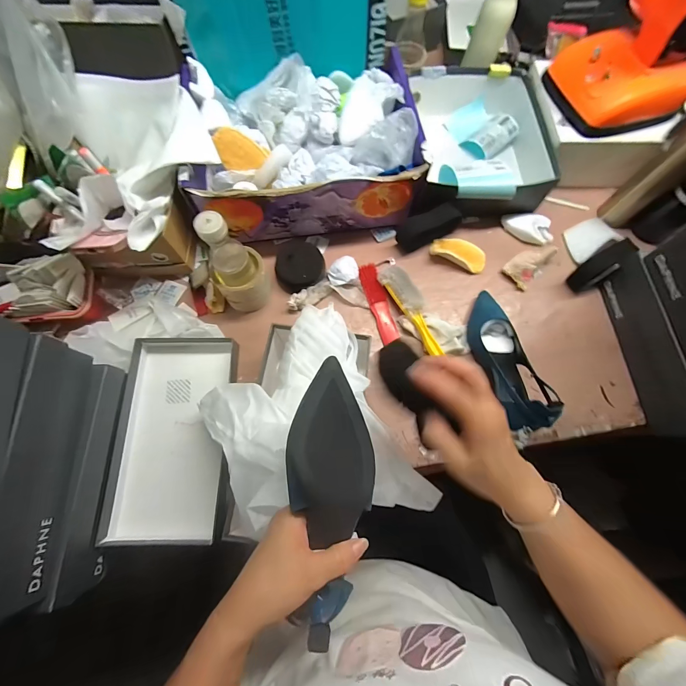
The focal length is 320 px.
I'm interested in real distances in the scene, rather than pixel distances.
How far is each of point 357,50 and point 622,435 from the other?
106.8 cm

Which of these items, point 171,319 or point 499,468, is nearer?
point 499,468

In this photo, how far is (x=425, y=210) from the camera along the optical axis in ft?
1.942

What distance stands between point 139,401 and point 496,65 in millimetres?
945

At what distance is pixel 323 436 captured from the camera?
283mm

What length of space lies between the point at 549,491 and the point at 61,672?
1.490 meters

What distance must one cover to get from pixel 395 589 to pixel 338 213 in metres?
0.564

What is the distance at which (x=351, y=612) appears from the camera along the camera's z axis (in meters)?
0.338

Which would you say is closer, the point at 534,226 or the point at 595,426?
the point at 595,426

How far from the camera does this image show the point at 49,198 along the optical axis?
51.7 cm

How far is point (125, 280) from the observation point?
0.597 meters

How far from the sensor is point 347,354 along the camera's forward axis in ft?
1.524

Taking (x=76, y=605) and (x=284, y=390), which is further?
(x=76, y=605)

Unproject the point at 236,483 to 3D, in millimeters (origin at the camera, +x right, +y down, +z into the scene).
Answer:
(-125, 164, 370)

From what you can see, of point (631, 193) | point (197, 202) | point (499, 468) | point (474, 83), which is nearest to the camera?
point (499, 468)

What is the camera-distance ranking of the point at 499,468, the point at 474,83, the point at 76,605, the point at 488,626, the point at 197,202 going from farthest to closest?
the point at 76,605 > the point at 474,83 > the point at 197,202 > the point at 488,626 > the point at 499,468

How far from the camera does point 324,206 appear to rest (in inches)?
21.85

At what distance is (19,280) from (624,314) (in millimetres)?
1023

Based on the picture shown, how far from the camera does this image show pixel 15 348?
354 mm

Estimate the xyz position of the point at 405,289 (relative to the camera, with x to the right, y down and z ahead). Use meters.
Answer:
(0.110, -0.095, 0.558)

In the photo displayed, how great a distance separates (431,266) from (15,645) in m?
1.505

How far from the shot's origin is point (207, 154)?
51.2 centimetres

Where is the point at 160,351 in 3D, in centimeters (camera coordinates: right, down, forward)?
(-32.1, 1.6, 55.5)
